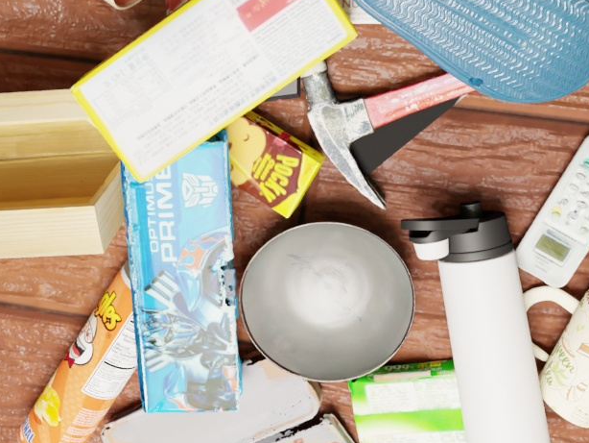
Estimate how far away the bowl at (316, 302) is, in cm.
77.9
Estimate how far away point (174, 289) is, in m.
0.708
